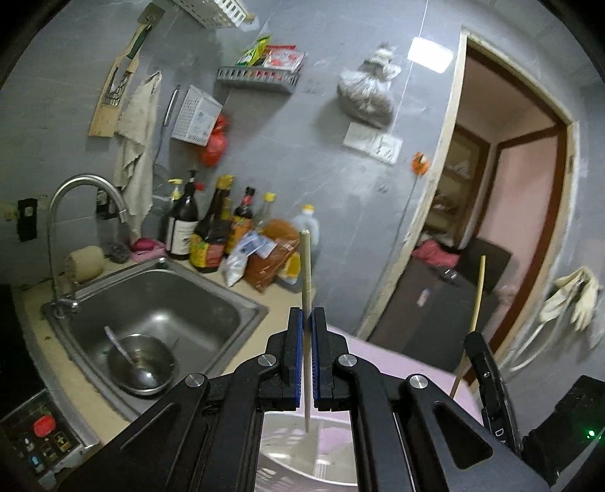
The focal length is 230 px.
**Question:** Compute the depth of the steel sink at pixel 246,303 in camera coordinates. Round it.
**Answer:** 56 centimeters

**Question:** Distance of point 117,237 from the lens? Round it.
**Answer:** 48 centimeters

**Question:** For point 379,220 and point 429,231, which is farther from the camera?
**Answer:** point 429,231

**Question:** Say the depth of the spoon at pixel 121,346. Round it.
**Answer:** 38 centimeters

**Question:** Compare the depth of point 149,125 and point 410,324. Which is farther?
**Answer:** point 410,324

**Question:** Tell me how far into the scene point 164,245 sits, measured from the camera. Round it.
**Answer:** 63 centimeters

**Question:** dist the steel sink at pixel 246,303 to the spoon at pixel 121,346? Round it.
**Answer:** 34 centimeters

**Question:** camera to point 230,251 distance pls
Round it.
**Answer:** 68 centimeters

